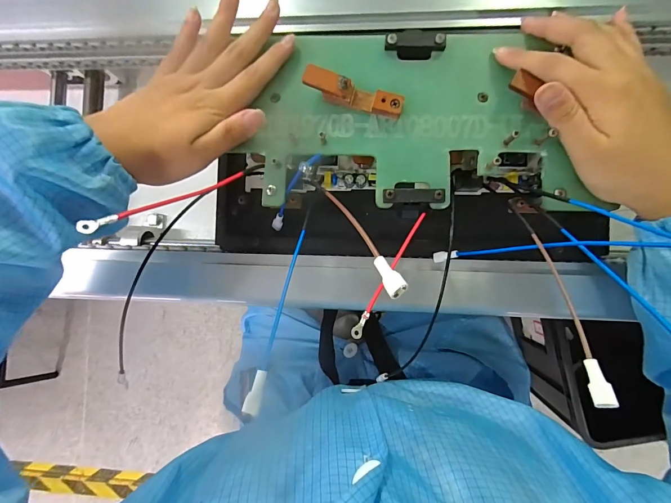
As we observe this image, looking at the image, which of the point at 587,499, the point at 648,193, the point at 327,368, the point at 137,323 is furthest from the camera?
the point at 137,323

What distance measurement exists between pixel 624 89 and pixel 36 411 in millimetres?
1694

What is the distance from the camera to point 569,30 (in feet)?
0.761

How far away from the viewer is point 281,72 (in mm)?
265

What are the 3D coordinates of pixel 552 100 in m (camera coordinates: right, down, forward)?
(0.142, -0.099, 0.222)

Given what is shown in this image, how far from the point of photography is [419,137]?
258 millimetres

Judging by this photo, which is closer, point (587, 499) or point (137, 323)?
point (587, 499)

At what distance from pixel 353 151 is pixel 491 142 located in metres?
0.103

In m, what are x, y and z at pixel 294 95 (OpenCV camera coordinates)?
(-0.032, -0.122, 0.264)

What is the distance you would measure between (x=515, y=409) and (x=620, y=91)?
0.232 metres

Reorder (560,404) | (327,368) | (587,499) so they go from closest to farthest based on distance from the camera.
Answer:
1. (587,499)
2. (327,368)
3. (560,404)

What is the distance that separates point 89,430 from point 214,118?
52.99 inches

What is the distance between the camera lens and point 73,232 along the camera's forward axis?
207 millimetres

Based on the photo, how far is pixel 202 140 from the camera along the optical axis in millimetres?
234

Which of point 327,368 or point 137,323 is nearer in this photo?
point 327,368

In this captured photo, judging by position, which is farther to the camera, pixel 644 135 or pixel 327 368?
pixel 327 368

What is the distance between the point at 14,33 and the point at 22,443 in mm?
1397

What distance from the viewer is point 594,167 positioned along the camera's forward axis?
229 mm

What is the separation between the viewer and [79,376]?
1147 mm

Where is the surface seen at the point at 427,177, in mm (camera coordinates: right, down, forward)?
(69, -56, 256)

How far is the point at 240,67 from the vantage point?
25.3cm

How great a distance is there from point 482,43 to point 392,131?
9.6 centimetres

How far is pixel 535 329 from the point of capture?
908 millimetres
